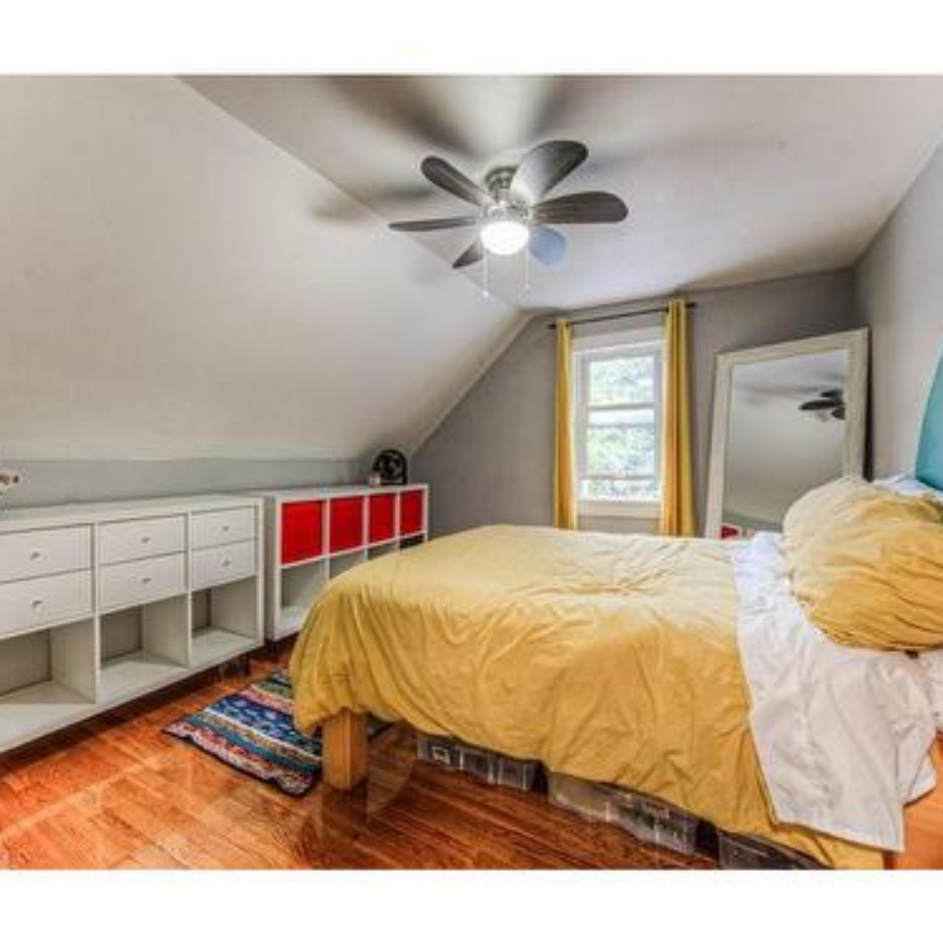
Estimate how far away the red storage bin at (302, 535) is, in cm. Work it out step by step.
Opposite edges: (302, 500), (302, 561)
Physical size ≈ 37.7 cm
Size in the image = 561 - 500 = 61 px
Focal length ≈ 480 px
Depth = focal length * physical size / size in the image = 480 * 37.7 / 61 = 296.7 cm
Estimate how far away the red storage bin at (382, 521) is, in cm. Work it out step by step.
Opposite edges: (382, 493), (381, 542)
Physical size ≈ 37.3 cm
Size in the image = sqrt((382 - 381)^2 + (542 - 493)^2) = 49 px
Depth = focal length * physical size / size in the image = 480 * 37.3 / 49 = 365.4 cm
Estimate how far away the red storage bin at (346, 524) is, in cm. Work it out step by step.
Opposite edges: (346, 496), (345, 550)
Physical size ≈ 37.3 cm
Size in the image = sqrt((346 - 345)^2 + (550 - 496)^2) = 54 px
Depth = focal length * physical size / size in the image = 480 * 37.3 / 54 = 331.6 cm
